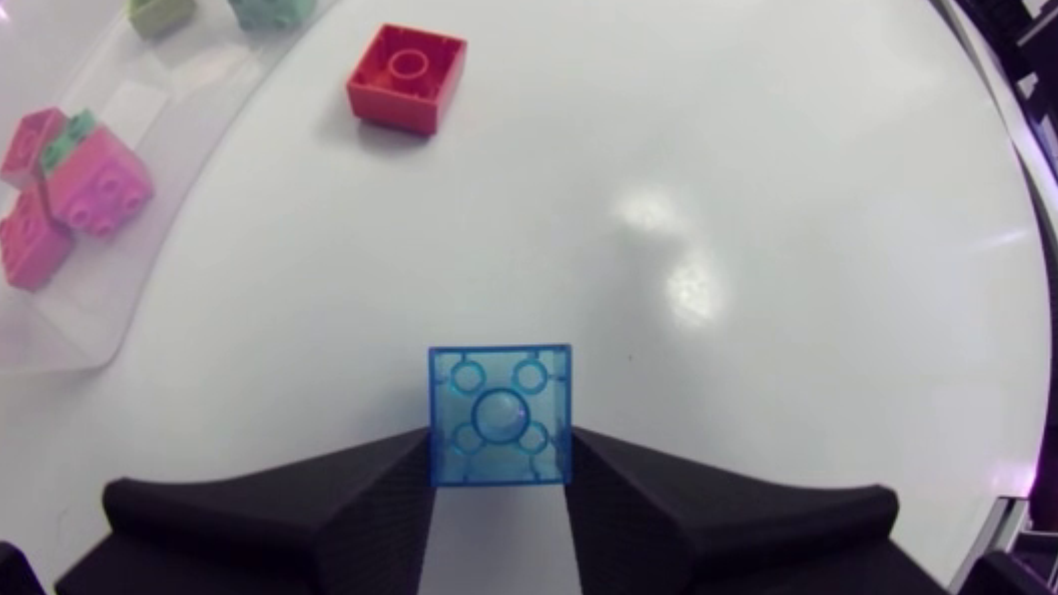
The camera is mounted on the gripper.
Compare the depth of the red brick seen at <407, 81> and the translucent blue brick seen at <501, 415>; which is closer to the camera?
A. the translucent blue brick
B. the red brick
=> A.
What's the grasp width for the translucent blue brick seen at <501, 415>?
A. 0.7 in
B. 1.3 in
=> B.
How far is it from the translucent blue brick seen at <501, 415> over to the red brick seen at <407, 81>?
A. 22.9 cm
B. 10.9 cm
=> B.
